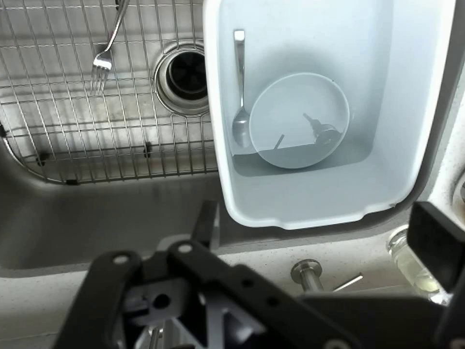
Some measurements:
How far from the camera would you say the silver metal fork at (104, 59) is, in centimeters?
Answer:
Approximately 58 cm.
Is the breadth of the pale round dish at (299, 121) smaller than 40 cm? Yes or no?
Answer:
Yes.
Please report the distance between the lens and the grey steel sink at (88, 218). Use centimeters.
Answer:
Approximately 61 cm.
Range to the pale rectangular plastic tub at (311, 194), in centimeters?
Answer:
Approximately 55 cm.
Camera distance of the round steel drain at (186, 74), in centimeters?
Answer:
Approximately 63 cm.
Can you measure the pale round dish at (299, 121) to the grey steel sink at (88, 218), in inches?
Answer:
Approximately 16 in.
